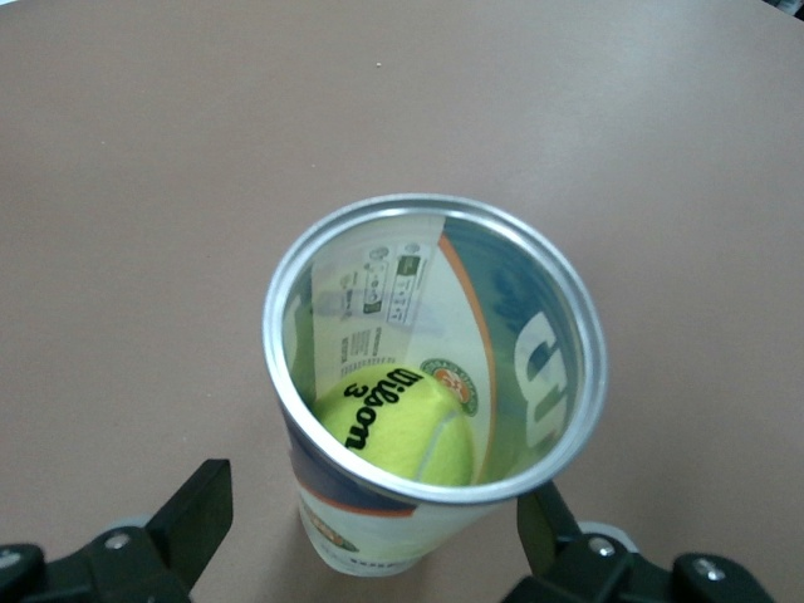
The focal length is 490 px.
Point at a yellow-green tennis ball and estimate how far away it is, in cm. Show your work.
Position in the image: (400, 429)
Edge pixels: (335, 386), (473, 455)
Span in pixels = √((473 − 335)² + (455 − 386)²) = 154 px
True span ≈ 5.7 cm
Depth = focal length × true span / span in pixels = 490 × 5.7 / 154 = 18.1 cm
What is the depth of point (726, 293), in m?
0.419
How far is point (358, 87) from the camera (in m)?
0.468
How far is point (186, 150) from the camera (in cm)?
38.6
